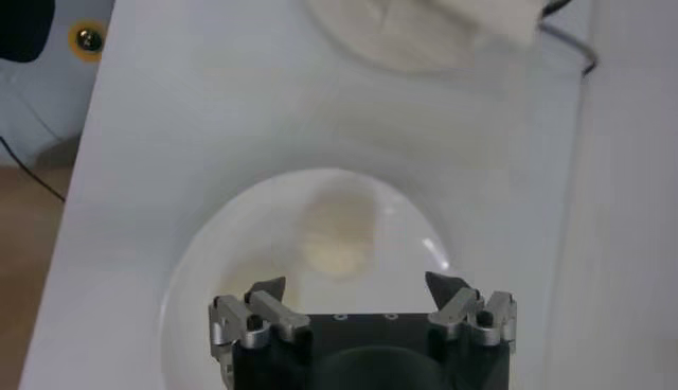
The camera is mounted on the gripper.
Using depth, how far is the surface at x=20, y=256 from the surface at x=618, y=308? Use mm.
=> Just about 1265 millimeters.
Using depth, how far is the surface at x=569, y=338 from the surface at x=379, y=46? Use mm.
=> Just about 455 millimeters.
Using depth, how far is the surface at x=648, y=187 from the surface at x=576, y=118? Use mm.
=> Just about 137 millimeters.
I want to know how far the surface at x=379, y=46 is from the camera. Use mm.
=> Roughly 361 millimeters from the viewpoint.
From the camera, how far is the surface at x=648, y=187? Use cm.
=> I'd say 42.3 centimeters.
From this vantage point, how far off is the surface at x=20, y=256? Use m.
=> That's 0.902 meters.
